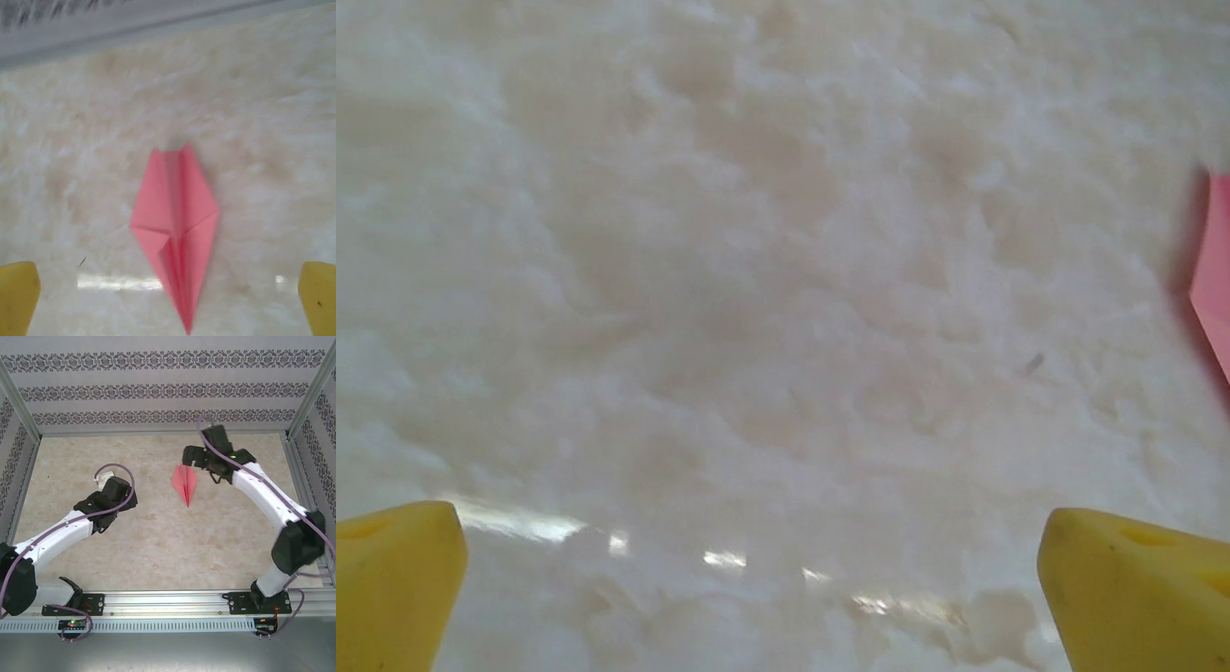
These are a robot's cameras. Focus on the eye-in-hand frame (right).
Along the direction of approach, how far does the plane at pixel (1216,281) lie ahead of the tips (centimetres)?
About 19.9 cm along the axis.
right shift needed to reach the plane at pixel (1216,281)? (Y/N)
Y
